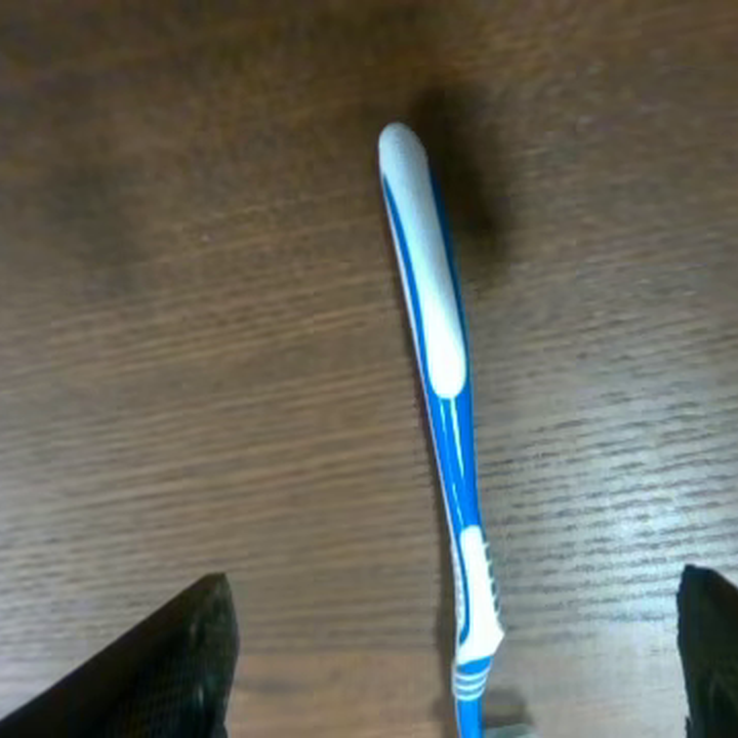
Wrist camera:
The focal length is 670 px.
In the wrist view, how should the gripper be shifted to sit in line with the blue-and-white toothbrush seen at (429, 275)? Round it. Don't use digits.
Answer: zero centimetres left and four centimetres up
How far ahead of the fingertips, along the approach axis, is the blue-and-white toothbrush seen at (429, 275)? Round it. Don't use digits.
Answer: four centimetres
